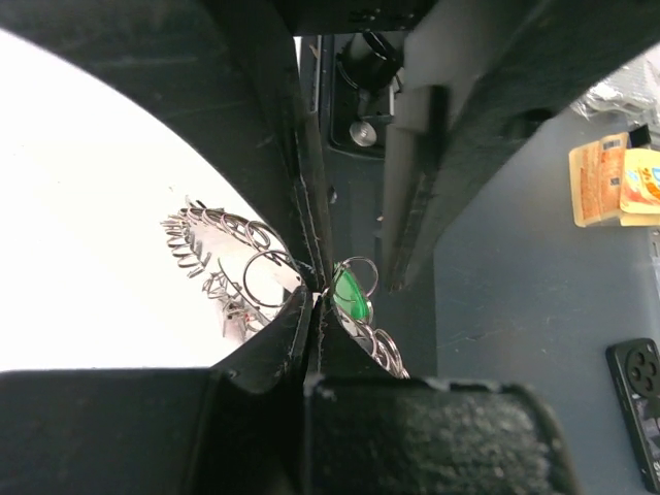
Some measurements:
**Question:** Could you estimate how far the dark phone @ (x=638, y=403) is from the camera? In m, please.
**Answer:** 0.473 m

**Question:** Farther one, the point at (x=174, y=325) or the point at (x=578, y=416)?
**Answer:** the point at (x=578, y=416)

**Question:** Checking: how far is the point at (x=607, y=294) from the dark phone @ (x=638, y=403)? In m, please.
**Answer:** 0.132 m

